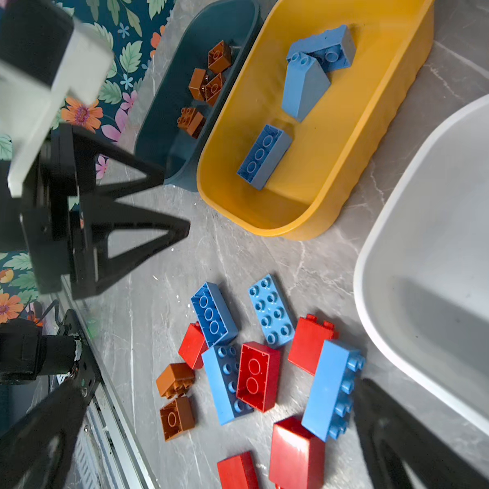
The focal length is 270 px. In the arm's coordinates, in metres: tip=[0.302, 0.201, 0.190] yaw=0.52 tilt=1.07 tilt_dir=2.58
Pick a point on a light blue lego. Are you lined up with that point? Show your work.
Light blue lego: at (329, 406)
Where the gripper would land, going straight down: (357, 382)
Error right in the picture ~ -0.014 m
Error up in the picture ~ -0.015 m
Picture right, in the arm's axes = (cos(yaw), sin(yaw)) = (cos(0.52), sin(0.52)) = (0.868, 0.497)
Picture up, in the arm's axes = (-sin(yaw), cos(yaw)) = (-0.497, 0.868)
Move = error right * picture right + error up * picture up = -0.014 * (0.868, 0.497) + (-0.015) * (-0.497, 0.868) = (-0.005, -0.020) m
Target = tip + move = (0.302, 0.201) + (-0.005, -0.020) = (0.297, 0.181) m
Length of the move = sqrt((-0.005)**2 + (-0.020)**2) = 0.021 m
Lined up (within 0.02 m)? 0.021 >= 0.02, so no
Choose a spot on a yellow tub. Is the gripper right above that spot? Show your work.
Yellow tub: at (263, 209)
Where the gripper would land, going straight down: (357, 382)
Error right in the picture ~ -0.063 m
Error up in the picture ~ 0.165 m
Picture right, in the arm's axes = (cos(yaw), sin(yaw)) = (cos(0.52), sin(0.52)) = (0.868, 0.497)
Picture up, in the arm's axes = (-sin(yaw), cos(yaw)) = (-0.497, 0.868)
Move = error right * picture right + error up * picture up = -0.063 * (0.868, 0.497) + 0.165 * (-0.497, 0.868) = (-0.137, 0.112) m
Target = tip + move = (0.302, 0.201) + (-0.137, 0.112) = (0.165, 0.313) m
Length of the move = sqrt((-0.137)**2 + 0.112**2) = 0.177 m
Lined up (within 0.02 m)? 0.177 >= 0.02, so no
